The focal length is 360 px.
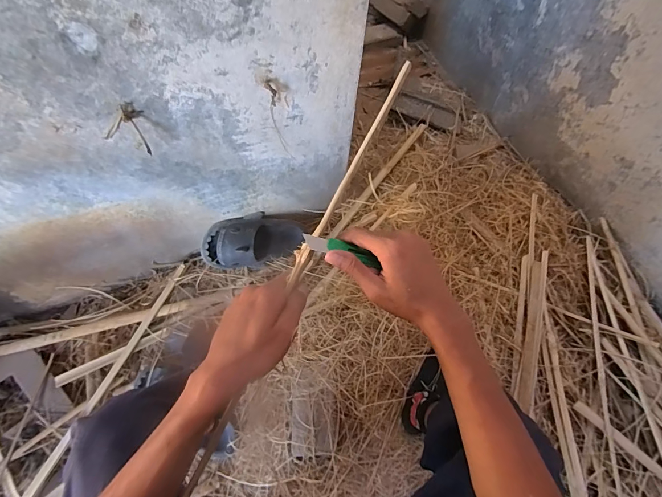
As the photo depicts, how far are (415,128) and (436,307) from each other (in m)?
1.040

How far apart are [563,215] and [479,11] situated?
29.61 inches

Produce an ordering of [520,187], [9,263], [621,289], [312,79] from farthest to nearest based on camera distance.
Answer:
[520,187] > [621,289] > [9,263] > [312,79]

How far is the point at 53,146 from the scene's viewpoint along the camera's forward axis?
1.943ft

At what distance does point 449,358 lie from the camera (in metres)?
0.372

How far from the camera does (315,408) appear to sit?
2.702ft

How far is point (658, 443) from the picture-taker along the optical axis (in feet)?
2.682

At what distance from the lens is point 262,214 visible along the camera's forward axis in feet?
3.239

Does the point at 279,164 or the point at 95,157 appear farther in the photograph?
the point at 279,164

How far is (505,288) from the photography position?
965 millimetres

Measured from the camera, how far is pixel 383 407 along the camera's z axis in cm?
87.3

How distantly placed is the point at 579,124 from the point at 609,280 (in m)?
0.443

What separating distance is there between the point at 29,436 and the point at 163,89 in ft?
2.728

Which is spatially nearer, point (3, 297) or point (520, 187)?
point (3, 297)

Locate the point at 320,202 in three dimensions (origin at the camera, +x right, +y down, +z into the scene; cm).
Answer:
(-3.0, -13.2, 102.9)

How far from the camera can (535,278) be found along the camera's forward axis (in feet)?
3.110

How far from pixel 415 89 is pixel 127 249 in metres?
1.087

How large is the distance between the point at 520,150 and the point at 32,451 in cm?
159.8

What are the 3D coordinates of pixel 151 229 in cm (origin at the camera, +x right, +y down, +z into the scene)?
(-43.6, -4.5, 87.9)

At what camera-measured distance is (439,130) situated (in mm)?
1284

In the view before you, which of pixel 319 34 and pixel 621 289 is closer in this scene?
pixel 319 34

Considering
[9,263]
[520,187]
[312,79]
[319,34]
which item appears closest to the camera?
[319,34]

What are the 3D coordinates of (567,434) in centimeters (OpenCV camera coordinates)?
(53.7, 42.0, 82.1)
